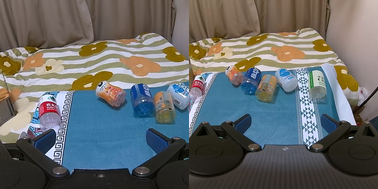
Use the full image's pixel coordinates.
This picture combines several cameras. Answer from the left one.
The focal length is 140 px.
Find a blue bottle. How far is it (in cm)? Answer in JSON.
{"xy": [142, 100], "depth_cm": 37.3}
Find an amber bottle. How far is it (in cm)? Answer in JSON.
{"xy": [164, 107], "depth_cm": 34.8}
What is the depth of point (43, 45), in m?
1.54
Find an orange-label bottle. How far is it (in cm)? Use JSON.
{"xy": [111, 94], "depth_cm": 41.3}
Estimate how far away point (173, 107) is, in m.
0.35
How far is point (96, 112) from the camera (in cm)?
43.5
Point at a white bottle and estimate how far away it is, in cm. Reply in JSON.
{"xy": [180, 96], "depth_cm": 38.0}
